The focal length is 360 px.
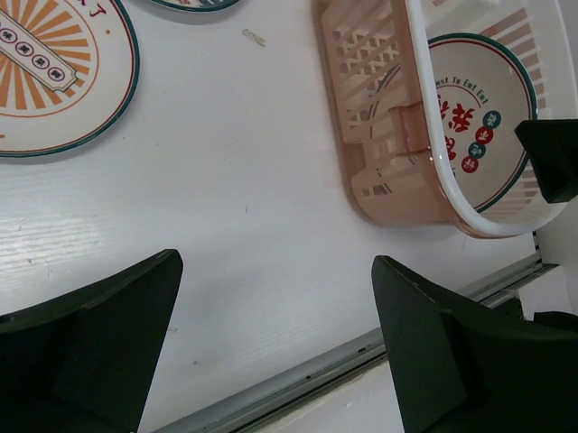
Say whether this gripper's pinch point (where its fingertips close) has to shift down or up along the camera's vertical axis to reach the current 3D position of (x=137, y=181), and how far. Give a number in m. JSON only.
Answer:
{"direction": "up", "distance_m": 0.052}

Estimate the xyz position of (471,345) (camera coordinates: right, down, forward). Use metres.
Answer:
(0.036, 0.025, 0.069)

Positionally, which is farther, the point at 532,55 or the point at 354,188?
the point at 532,55

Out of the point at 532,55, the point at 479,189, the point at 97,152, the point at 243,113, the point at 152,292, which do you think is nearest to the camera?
the point at 152,292

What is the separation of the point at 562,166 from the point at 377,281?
21.0 centimetres

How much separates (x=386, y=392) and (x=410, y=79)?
14.75 inches

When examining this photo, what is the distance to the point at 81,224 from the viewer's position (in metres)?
0.304

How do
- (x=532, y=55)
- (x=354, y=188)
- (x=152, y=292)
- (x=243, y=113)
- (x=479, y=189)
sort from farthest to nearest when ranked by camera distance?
(x=532, y=55)
(x=354, y=188)
(x=243, y=113)
(x=479, y=189)
(x=152, y=292)

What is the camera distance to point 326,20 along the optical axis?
438mm

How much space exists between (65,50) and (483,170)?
0.412 meters

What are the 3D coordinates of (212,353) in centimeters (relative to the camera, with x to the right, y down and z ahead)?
(-7.6, 13.3, 35.1)

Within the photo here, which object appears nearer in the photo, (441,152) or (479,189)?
(441,152)

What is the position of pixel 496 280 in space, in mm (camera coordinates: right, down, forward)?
(371, 108, 630)

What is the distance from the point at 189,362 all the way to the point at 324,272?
0.182m

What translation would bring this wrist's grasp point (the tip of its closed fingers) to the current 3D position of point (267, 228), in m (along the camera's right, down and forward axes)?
(-0.018, -0.007, 0.248)

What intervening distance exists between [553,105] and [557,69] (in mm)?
47

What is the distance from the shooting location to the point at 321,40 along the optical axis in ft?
1.523

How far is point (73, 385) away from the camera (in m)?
0.078

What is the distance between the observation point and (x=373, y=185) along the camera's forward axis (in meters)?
0.409

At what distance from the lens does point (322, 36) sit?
0.458 metres

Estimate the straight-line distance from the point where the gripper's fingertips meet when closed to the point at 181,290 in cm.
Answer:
22.2

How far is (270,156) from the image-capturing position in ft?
1.343

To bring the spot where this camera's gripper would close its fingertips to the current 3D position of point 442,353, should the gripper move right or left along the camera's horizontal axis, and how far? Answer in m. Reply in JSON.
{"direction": "right", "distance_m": 0.042}

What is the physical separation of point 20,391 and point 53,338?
0.034 ft

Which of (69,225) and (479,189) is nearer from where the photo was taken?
(69,225)

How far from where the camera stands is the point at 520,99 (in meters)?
0.329

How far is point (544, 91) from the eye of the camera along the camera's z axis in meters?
0.499
